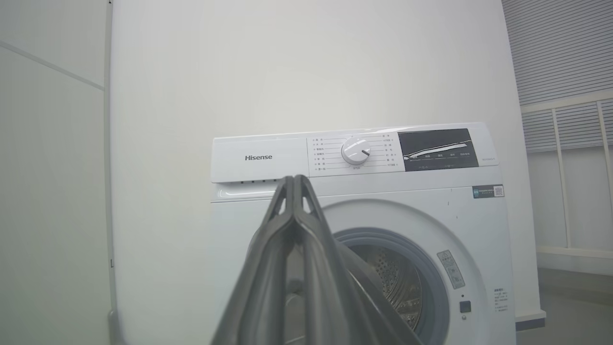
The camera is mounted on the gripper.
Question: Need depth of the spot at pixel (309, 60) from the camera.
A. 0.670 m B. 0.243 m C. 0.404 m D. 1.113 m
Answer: D.

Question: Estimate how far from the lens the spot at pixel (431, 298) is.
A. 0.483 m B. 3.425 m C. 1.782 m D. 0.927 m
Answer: A.

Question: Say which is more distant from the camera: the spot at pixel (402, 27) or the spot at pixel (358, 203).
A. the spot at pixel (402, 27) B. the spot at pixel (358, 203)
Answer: A.

